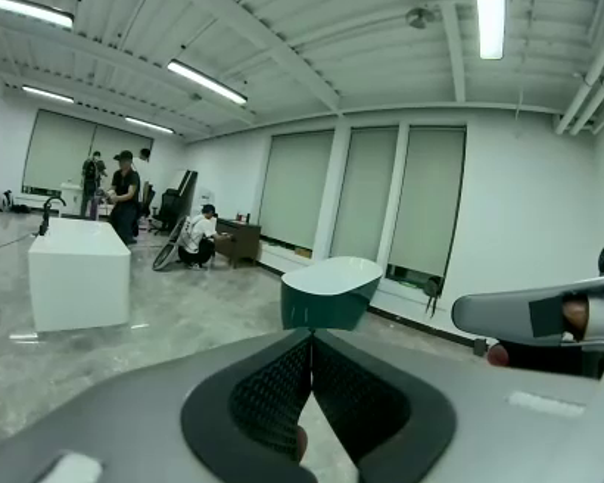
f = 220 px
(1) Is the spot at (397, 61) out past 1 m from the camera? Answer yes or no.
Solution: yes
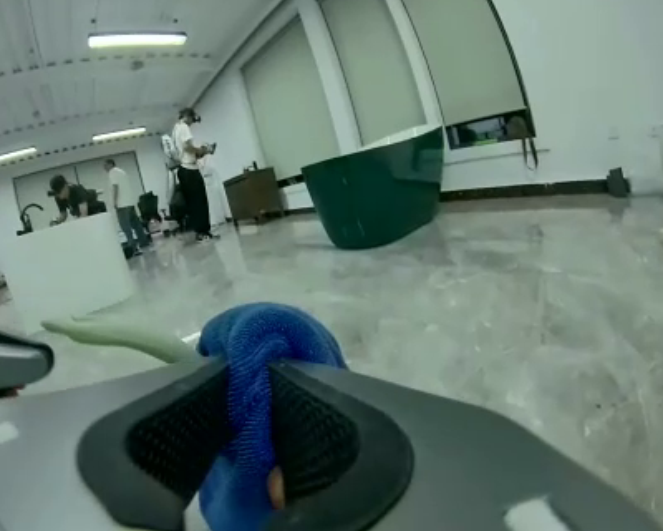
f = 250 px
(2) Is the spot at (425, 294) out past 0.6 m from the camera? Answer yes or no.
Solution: yes
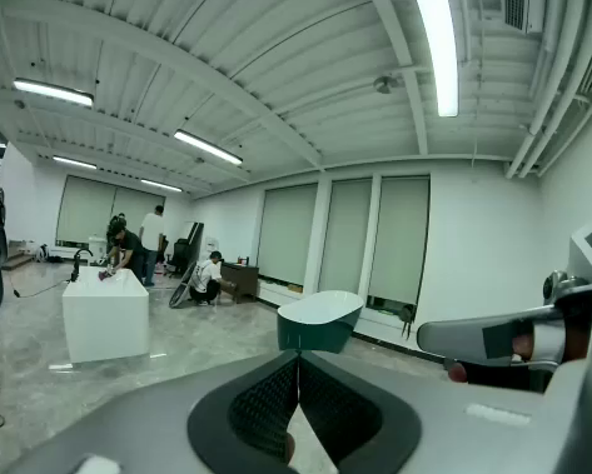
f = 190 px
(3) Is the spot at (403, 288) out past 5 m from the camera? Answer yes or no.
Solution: no
